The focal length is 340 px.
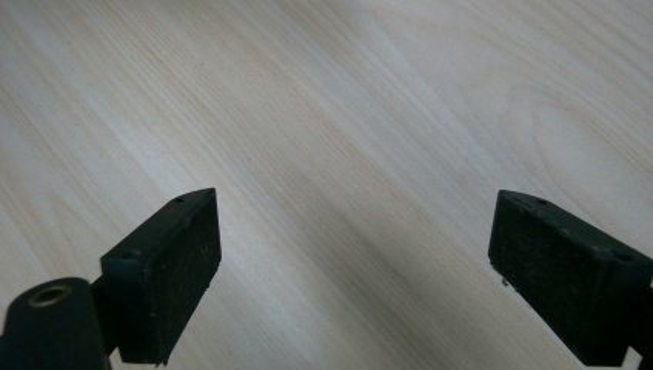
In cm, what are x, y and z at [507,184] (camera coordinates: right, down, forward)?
(7.8, 0.0, 14.4)

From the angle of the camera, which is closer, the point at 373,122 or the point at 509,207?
the point at 509,207

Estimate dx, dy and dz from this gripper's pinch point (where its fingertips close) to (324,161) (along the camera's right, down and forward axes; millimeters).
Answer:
(-10, -17, 40)

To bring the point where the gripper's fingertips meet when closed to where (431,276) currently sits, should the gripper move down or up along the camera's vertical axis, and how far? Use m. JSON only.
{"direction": "down", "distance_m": 0.032}

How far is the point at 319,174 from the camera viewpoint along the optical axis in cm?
15.2

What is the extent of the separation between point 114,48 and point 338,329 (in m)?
0.176

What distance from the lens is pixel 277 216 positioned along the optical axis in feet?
0.494

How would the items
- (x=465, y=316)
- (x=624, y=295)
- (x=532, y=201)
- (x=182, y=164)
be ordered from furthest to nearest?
(x=182, y=164), (x=465, y=316), (x=532, y=201), (x=624, y=295)

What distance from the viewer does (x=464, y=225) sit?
0.469 feet

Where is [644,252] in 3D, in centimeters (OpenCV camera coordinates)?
(13.0, 2.7, 13.6)

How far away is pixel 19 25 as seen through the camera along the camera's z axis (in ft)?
0.582

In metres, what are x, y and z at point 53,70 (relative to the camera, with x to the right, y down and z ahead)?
(-0.141, -0.059, 0.172)

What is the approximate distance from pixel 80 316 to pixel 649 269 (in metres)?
0.099

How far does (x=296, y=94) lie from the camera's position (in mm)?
158

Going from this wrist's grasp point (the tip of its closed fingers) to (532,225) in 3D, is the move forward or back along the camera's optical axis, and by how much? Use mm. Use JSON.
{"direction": "back", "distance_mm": 32}

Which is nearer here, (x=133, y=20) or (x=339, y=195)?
(x=339, y=195)

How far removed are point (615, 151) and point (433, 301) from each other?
0.330ft

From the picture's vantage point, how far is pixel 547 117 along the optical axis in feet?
0.480

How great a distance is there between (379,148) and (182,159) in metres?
0.093

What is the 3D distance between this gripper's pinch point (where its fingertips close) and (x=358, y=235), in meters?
0.038

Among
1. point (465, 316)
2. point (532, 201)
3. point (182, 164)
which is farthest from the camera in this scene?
point (182, 164)

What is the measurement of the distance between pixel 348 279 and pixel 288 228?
1.35 inches

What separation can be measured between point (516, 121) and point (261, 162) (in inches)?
4.56

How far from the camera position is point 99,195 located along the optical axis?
0.525 ft

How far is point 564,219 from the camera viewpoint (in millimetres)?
76

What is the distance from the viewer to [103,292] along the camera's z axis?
0.203 ft

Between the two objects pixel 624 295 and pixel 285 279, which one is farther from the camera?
pixel 285 279
